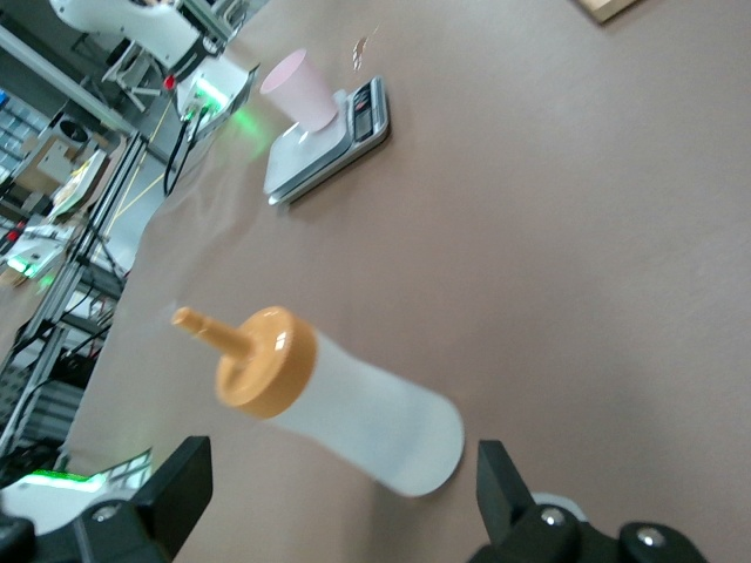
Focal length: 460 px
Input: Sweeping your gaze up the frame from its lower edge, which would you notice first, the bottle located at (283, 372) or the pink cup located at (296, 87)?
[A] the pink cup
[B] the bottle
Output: B
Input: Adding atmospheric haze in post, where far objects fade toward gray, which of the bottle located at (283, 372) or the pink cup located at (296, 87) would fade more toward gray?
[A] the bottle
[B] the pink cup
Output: B
